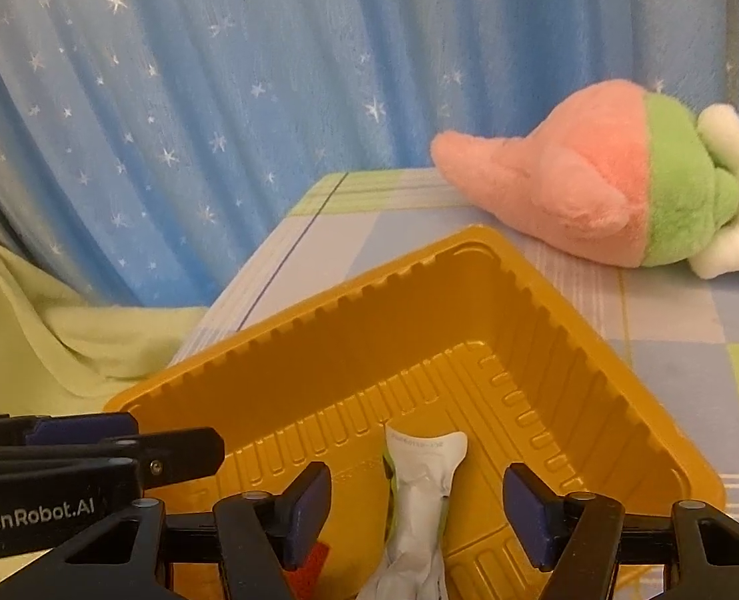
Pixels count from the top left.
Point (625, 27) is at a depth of 42.8cm.
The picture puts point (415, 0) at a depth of 47.1cm.
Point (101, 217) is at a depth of 88.7cm.
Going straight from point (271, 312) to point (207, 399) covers 13.7cm.
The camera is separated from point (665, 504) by 16.6cm.
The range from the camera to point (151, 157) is 70.8cm.
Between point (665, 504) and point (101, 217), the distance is 100.9cm.
